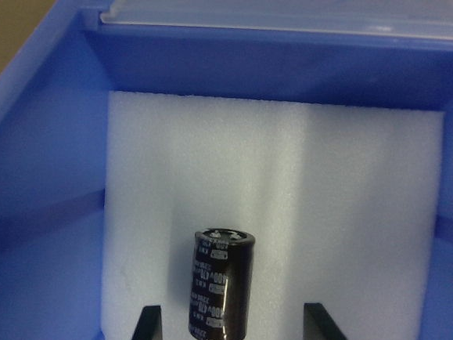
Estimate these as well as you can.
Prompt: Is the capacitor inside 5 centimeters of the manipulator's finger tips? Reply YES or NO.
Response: YES

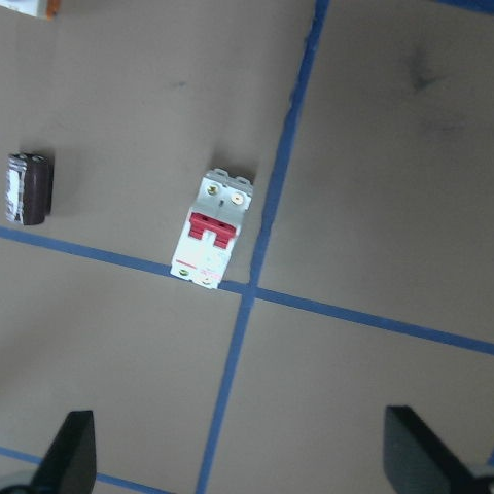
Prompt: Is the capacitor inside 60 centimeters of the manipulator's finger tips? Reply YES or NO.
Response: YES

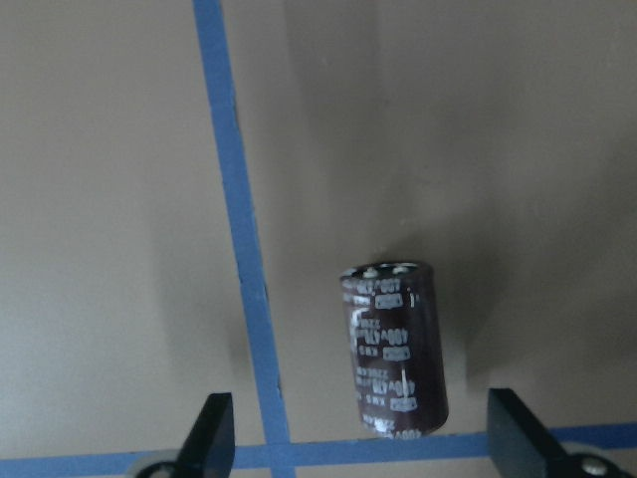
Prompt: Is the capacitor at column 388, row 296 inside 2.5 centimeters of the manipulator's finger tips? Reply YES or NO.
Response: NO

